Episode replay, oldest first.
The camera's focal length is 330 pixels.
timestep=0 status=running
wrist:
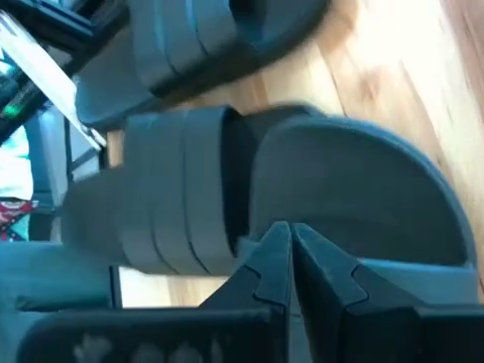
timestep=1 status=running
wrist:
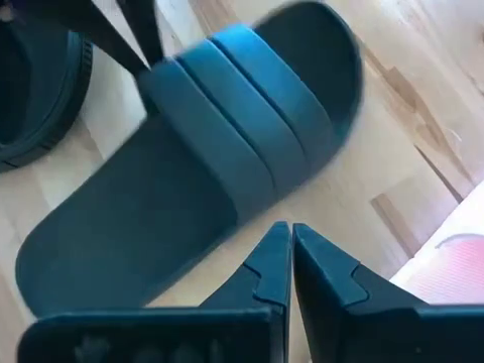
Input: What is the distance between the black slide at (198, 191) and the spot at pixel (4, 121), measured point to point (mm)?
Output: About 135 millimetres apart.
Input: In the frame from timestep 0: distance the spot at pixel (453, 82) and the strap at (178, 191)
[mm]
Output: That's roughly 158 millimetres.
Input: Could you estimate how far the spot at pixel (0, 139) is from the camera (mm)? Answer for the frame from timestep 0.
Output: 477 millimetres from the camera.
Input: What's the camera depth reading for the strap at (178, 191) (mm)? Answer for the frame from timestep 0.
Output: 194 millimetres.
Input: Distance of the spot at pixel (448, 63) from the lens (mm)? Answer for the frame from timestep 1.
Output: I'd say 205 millimetres.
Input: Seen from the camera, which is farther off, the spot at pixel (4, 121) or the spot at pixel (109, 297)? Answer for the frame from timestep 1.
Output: It's the spot at pixel (4, 121).
